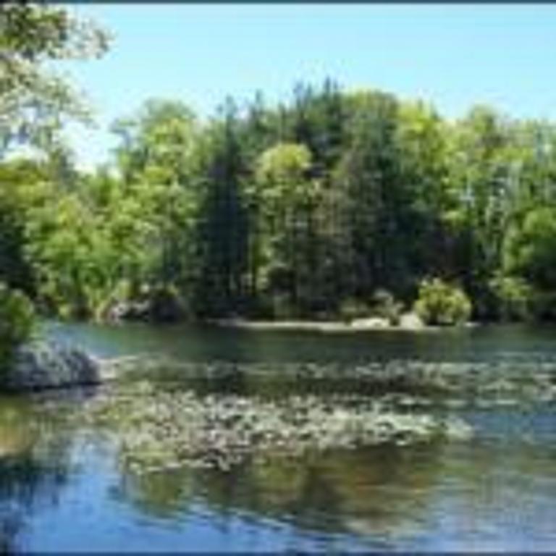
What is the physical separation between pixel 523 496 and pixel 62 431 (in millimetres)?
14678

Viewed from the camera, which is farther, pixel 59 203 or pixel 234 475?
pixel 59 203

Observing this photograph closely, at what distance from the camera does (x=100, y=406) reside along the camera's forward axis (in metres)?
47.1

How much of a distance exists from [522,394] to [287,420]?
13890 mm

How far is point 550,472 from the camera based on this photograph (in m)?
34.6

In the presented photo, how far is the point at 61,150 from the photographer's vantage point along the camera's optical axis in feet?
142

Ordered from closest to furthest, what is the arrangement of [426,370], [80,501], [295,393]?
1. [80,501]
2. [295,393]
3. [426,370]

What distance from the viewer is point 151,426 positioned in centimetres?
4175

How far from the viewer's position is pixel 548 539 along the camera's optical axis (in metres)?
26.5

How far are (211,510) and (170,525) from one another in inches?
64.3

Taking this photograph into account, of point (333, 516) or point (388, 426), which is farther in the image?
point (388, 426)

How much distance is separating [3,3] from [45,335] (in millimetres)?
37747

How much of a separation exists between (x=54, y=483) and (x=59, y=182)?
2323 cm

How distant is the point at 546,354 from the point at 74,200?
33.6m

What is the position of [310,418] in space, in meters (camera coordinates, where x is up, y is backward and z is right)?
(-4.41, -44.34, 1.03)

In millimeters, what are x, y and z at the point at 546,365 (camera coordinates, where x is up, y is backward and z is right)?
(-4320, -70188, 13320)

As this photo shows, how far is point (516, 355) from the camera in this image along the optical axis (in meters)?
77.6

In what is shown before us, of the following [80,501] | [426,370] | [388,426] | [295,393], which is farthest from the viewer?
[426,370]

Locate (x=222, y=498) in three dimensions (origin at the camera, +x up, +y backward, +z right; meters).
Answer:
(-4.67, -30.02, -1.17)

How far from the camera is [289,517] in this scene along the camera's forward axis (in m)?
28.1

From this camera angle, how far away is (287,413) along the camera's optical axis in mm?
45844

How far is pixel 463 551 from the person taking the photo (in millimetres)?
25281

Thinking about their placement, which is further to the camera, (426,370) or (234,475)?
(426,370)
